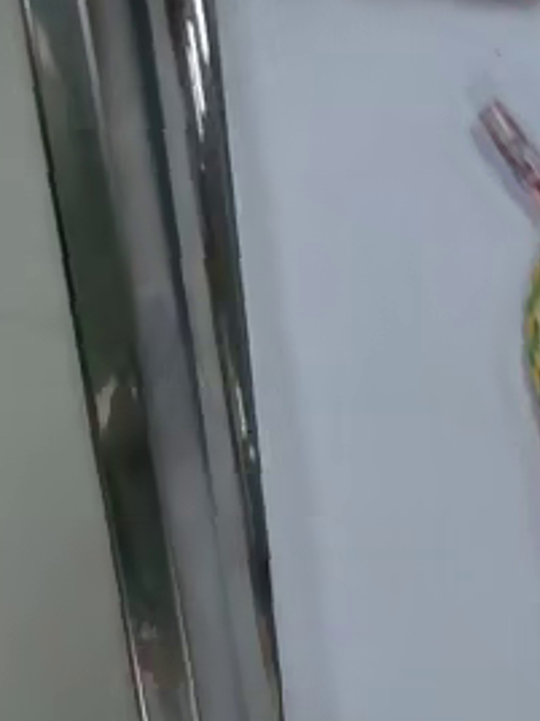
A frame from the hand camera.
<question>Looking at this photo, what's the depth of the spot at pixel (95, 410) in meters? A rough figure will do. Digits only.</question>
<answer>0.19</answer>
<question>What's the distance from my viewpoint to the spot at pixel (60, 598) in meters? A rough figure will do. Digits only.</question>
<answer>0.23</answer>
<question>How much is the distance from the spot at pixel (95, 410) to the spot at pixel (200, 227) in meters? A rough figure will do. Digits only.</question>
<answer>0.04</answer>
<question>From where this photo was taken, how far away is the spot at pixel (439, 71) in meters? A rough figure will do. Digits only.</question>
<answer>0.20</answer>
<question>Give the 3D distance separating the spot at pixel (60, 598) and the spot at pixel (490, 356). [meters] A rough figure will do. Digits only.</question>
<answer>0.10</answer>
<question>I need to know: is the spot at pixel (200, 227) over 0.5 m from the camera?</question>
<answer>no</answer>
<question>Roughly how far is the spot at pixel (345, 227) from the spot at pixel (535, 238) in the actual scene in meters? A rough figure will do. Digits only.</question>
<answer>0.04</answer>
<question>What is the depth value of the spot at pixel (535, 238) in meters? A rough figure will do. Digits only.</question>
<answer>0.20</answer>
